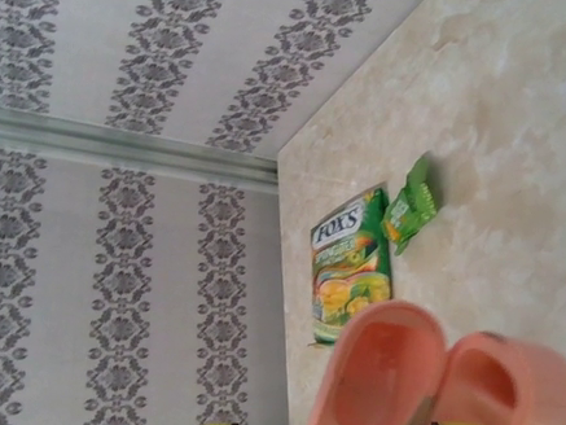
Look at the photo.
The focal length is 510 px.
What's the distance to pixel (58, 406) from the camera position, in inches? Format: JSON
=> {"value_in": 23.4}
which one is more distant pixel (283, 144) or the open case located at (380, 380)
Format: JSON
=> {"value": "pixel (283, 144)"}
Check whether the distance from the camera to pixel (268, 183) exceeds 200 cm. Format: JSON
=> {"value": false}
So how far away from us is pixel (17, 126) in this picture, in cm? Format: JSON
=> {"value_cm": 67.1}
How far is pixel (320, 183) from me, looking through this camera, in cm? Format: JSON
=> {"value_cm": 64.2}
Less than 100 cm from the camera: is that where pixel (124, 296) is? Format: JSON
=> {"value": true}
